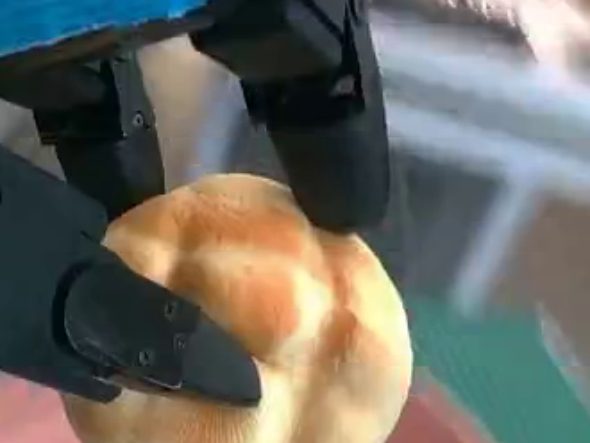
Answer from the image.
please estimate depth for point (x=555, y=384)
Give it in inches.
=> Roughly 19.5 inches
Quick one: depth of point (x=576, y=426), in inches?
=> Roughly 18.2 inches
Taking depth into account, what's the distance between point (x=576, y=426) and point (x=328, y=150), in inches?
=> Roughly 15.5 inches
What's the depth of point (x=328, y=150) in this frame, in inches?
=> Roughly 5.5 inches
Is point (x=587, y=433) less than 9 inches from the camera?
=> No
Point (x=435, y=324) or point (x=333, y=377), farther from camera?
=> Point (x=435, y=324)
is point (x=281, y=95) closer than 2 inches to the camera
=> No
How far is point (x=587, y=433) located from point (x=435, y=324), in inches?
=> Roughly 4.6 inches
